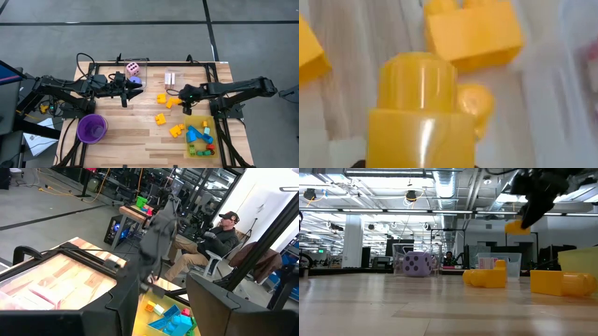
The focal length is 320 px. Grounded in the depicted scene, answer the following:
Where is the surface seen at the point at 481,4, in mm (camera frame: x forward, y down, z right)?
(250, -58, 22)

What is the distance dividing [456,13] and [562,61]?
0.319 feet

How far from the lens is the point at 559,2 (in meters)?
0.30

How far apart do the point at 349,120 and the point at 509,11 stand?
0.14m

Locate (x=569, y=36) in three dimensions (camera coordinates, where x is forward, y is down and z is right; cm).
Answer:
(28.7, -3.7, 9.5)

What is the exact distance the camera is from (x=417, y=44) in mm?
266

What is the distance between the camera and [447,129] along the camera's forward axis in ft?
0.30

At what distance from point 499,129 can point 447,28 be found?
86 mm

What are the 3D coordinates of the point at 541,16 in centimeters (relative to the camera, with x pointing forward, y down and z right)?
(28.9, -5.4, 7.4)

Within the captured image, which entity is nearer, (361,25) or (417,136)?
(417,136)

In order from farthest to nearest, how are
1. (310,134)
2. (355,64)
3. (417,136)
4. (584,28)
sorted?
(584,28), (355,64), (310,134), (417,136)

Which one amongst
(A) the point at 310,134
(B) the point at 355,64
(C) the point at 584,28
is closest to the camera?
(A) the point at 310,134

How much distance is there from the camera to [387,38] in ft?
0.87

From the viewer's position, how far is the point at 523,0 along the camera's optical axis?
0.958 feet

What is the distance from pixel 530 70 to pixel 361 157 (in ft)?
0.49

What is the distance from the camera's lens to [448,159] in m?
0.09

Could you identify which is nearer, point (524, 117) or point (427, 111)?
point (427, 111)

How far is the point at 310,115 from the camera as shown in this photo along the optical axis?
0.23m

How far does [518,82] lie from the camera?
0.27 m

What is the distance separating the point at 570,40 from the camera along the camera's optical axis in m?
0.28

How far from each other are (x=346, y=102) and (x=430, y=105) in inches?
6.53

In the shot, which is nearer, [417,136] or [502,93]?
[417,136]

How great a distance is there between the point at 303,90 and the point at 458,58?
124 mm
